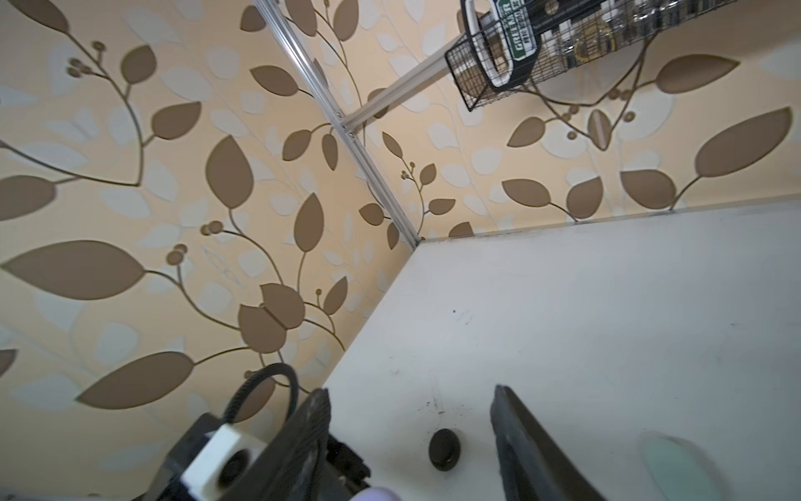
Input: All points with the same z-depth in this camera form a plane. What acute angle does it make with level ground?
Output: Approx. 65 deg
